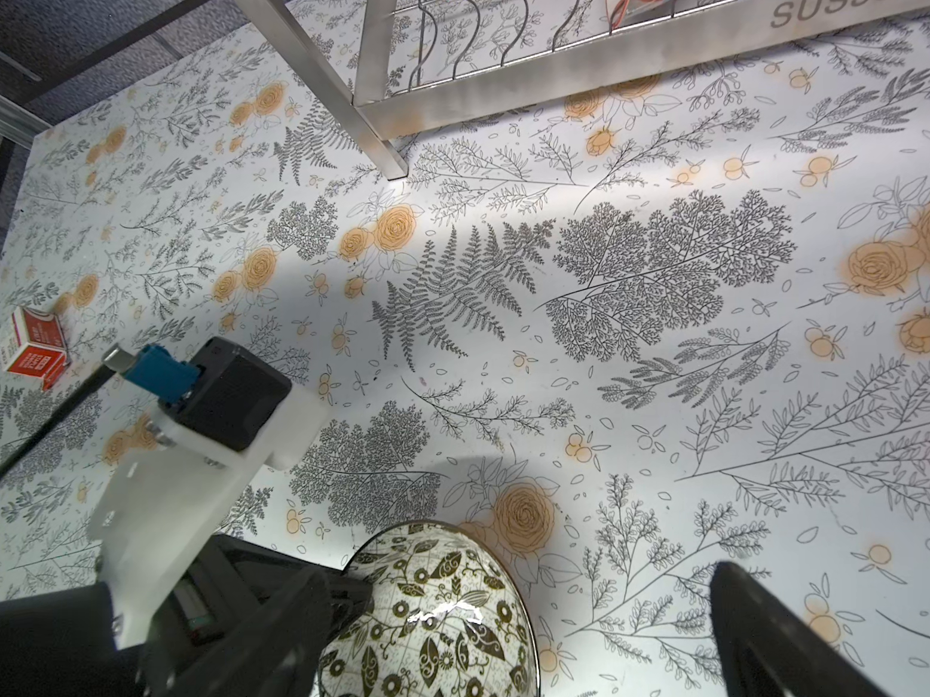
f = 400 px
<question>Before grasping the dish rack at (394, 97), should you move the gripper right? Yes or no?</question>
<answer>No</answer>
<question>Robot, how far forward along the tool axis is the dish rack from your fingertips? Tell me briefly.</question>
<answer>26 centimeters more.</answer>
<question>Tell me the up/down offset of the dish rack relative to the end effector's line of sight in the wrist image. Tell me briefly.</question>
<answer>Around 11 centimeters up, I think.</answer>
